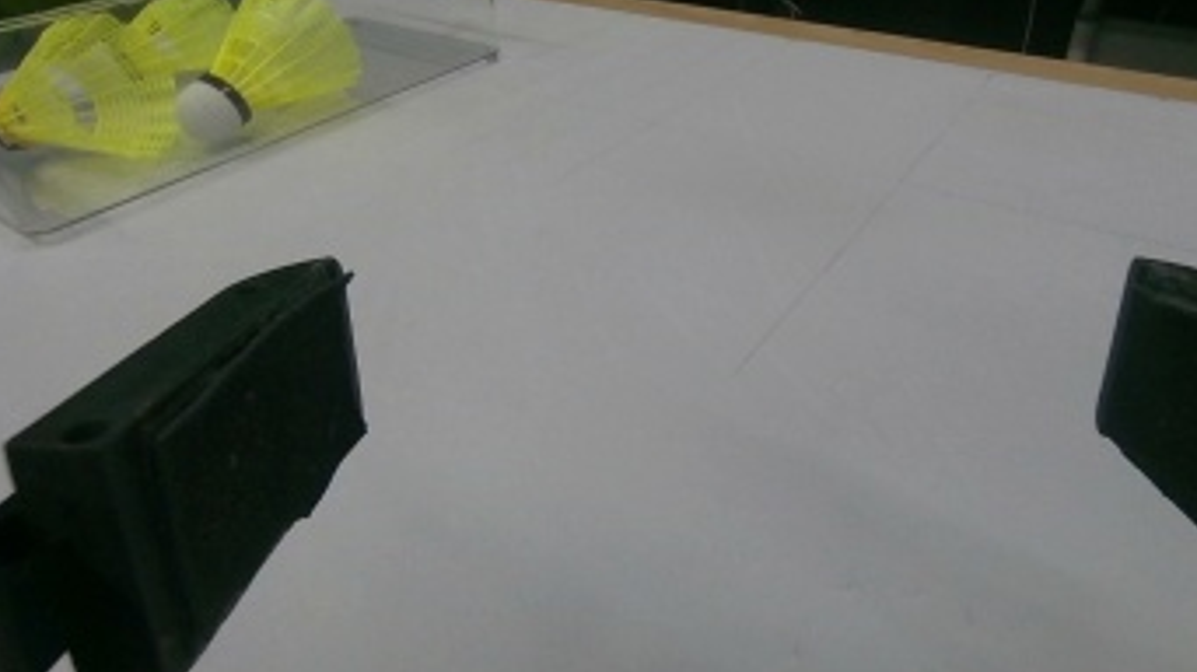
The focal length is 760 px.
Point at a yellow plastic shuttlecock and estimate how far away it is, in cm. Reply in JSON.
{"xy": [75, 103], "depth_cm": 27.3}
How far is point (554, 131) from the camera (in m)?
0.36
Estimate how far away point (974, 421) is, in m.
0.20
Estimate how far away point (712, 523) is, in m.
0.17
